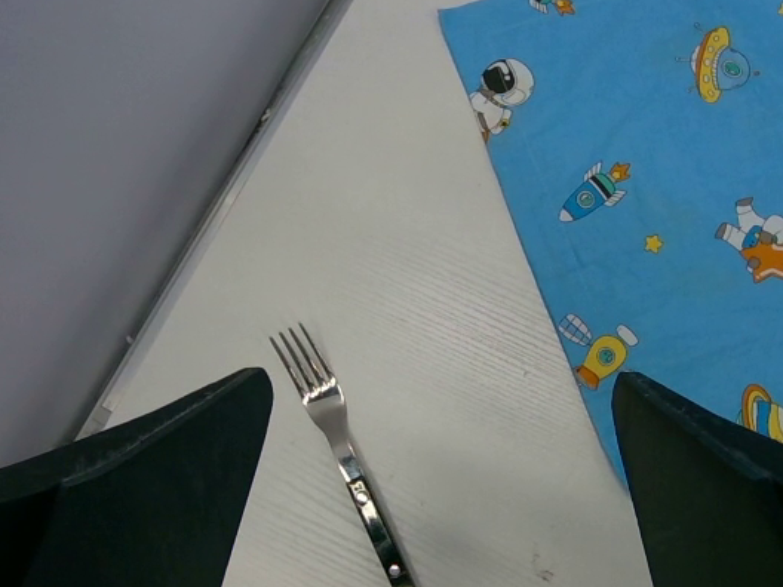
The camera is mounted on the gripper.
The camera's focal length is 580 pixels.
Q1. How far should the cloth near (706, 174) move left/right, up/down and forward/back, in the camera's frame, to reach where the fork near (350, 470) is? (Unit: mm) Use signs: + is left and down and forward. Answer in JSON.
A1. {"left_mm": 227, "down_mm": 186, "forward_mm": -25}

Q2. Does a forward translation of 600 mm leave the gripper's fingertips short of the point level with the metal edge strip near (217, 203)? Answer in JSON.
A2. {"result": false}

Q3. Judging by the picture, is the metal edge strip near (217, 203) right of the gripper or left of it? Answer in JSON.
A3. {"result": "left"}

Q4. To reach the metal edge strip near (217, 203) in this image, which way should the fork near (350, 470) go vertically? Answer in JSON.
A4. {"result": "up"}

